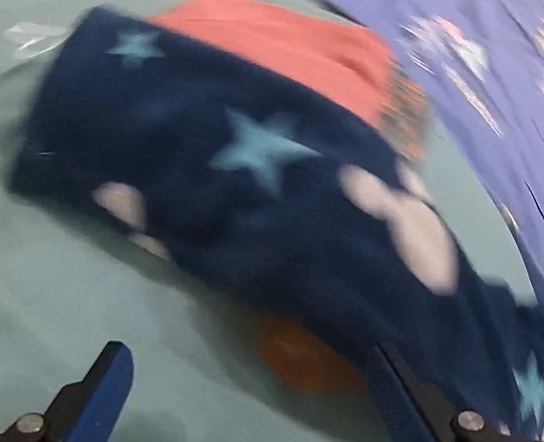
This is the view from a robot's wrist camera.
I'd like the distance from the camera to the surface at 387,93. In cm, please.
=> 31.3 centimeters
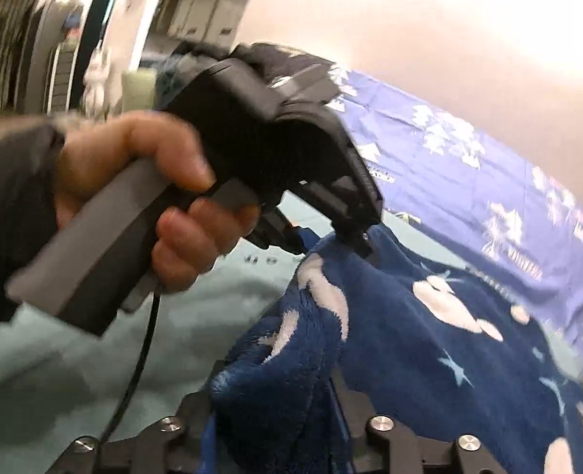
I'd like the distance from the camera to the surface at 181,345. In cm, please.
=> 15.9 centimeters
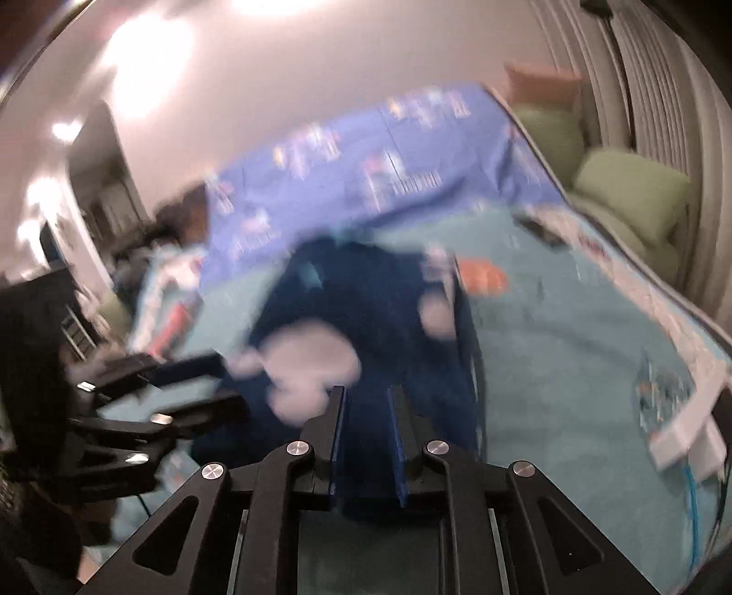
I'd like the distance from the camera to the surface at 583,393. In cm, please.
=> 18.0 centimeters
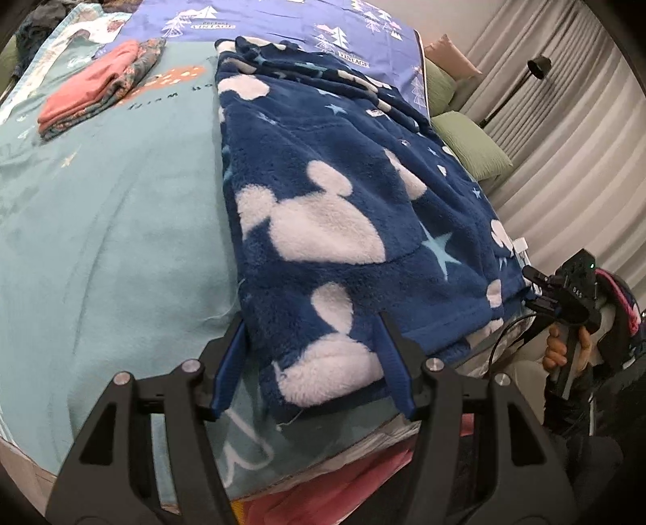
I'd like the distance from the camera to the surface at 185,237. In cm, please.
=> 12.5 centimeters
